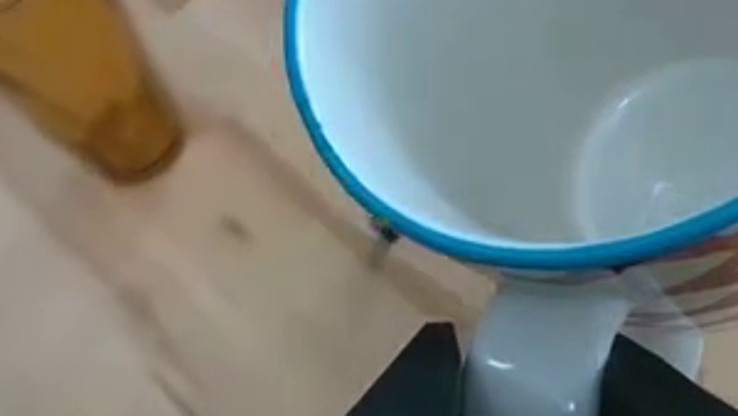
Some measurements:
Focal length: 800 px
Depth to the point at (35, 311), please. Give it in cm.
47 cm.
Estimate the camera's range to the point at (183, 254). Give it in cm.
That's 47 cm.
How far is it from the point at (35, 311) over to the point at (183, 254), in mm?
I get 86 mm.
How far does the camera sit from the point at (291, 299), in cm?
I'd say 44 cm.
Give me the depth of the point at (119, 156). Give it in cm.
Approximately 47 cm.
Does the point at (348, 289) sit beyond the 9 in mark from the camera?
yes
